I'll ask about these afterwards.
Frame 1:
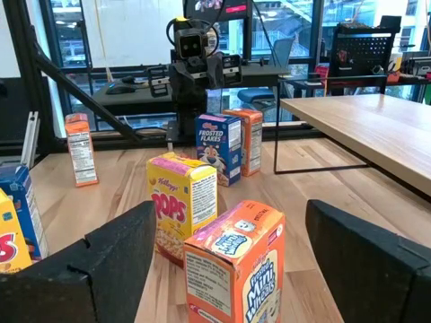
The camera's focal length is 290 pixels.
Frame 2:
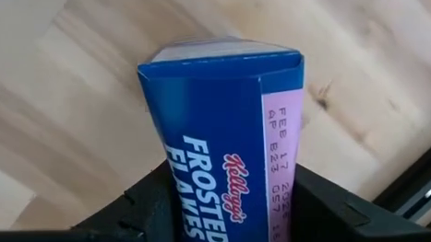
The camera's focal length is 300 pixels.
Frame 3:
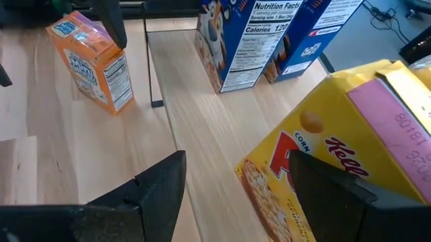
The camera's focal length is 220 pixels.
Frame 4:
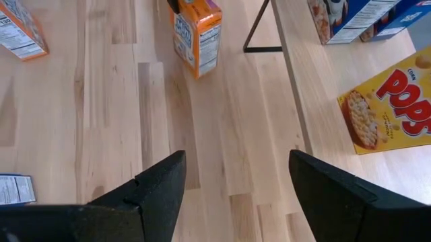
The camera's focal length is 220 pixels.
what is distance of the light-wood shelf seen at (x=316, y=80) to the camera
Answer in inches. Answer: About 10.5 inches
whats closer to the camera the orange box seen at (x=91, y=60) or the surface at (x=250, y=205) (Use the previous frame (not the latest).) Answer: The surface at (x=250, y=205)
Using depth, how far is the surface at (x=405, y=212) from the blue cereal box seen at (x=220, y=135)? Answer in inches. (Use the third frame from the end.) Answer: About 8.7 inches
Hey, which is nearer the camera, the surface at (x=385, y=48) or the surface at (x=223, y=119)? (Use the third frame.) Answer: The surface at (x=223, y=119)
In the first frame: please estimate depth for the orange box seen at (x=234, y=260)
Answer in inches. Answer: About 6.9 inches
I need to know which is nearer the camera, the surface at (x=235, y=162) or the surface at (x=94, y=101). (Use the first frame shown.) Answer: The surface at (x=235, y=162)
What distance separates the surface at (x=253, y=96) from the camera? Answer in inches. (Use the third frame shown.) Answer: About 8.7 inches
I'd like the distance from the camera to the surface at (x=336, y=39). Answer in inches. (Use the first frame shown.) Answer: About 84.8 inches
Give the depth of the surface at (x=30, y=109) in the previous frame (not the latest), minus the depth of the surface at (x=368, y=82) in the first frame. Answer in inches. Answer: -78.1 inches
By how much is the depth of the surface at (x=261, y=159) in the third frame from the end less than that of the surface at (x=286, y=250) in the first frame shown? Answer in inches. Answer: 11.5 inches
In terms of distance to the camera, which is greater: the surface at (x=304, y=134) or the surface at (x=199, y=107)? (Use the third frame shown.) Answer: The surface at (x=199, y=107)
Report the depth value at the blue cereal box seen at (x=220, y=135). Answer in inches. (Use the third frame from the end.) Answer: About 2.9 inches
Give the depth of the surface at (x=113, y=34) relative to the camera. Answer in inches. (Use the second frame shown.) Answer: About 7.1 inches
